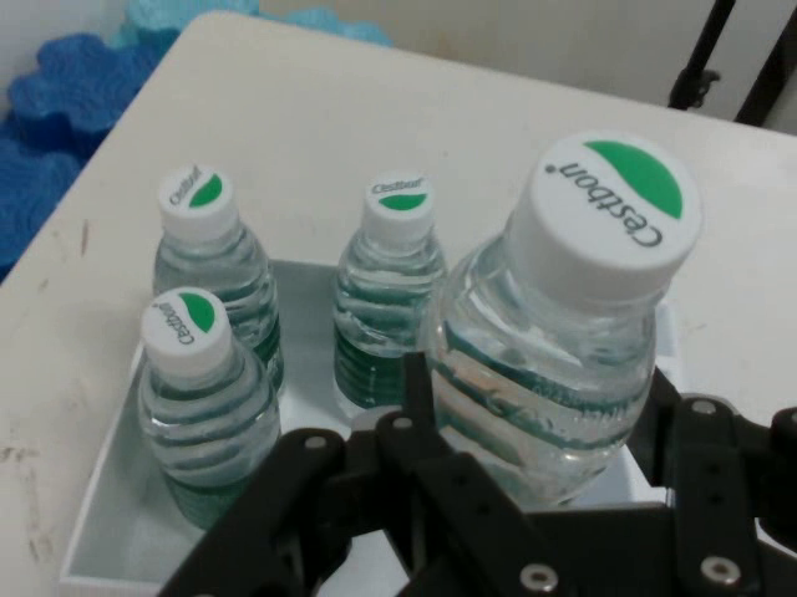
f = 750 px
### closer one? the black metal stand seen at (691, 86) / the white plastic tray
The white plastic tray.

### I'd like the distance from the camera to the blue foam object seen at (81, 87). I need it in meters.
Close to 0.676 m.

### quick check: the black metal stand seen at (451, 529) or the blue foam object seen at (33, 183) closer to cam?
The nearer one is the black metal stand.

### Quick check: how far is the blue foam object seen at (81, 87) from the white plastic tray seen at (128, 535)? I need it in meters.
Around 0.433 m, point to point.

